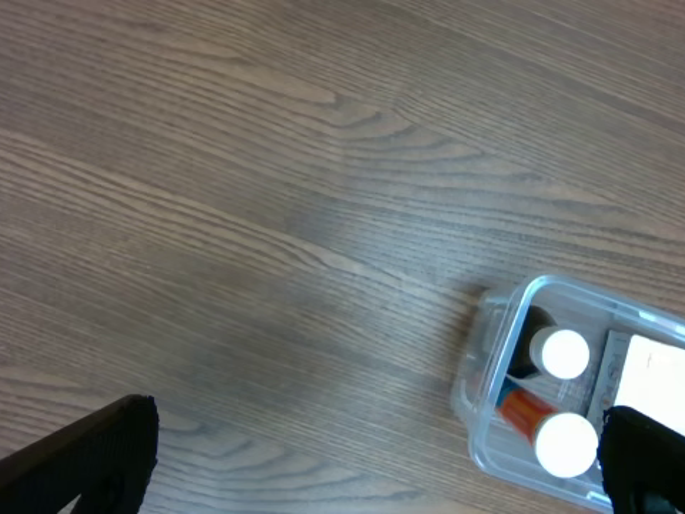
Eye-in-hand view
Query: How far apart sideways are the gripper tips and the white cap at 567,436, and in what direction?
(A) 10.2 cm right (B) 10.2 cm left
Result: (A)
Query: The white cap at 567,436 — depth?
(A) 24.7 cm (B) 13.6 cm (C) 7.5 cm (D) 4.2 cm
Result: (A)
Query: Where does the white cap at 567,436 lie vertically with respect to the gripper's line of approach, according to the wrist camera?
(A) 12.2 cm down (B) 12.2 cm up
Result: (A)
